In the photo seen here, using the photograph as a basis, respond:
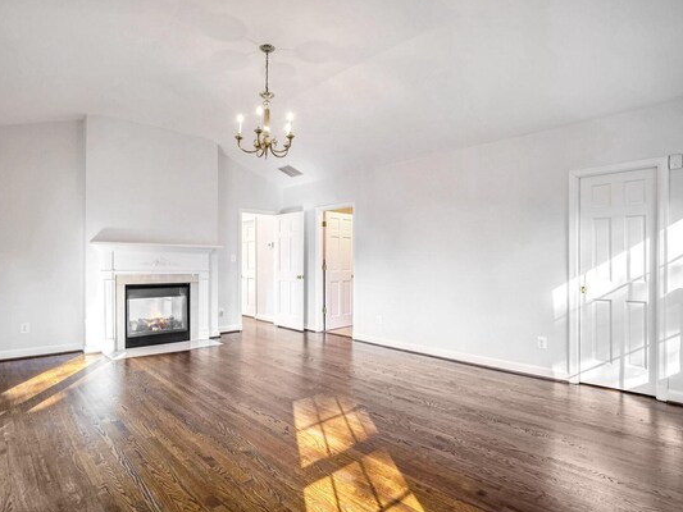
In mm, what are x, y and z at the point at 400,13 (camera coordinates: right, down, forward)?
(447, -1879, 3182)

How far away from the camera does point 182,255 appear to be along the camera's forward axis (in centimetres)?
581

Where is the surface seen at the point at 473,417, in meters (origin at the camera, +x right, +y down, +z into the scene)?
(1.05, 1.31, 3.34)

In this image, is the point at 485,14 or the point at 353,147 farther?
the point at 353,147

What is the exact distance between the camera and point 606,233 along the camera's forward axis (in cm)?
427

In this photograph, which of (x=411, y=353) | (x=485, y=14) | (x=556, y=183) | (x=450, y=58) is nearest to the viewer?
(x=485, y=14)

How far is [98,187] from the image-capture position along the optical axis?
206 inches

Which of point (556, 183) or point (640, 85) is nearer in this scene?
point (640, 85)

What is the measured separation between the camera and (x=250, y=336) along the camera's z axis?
6.63m

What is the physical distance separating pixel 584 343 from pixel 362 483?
3.20 metres

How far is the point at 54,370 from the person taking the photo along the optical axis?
4413 millimetres

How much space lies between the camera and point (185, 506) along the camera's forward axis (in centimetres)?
201

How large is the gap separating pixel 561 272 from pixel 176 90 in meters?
4.76

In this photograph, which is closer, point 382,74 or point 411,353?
point 382,74

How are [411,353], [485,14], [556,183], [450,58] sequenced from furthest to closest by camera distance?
[411,353], [556,183], [450,58], [485,14]

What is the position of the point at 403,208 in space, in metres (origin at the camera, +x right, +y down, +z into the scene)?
(0.86, -0.69, 5.86)

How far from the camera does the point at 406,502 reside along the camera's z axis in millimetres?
2136

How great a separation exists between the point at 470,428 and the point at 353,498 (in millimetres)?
1332

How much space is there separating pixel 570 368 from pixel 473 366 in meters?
1.02

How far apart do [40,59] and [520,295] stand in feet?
17.7

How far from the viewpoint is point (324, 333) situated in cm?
702

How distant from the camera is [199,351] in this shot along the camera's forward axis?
5496 millimetres

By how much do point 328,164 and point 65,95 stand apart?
11.8 ft
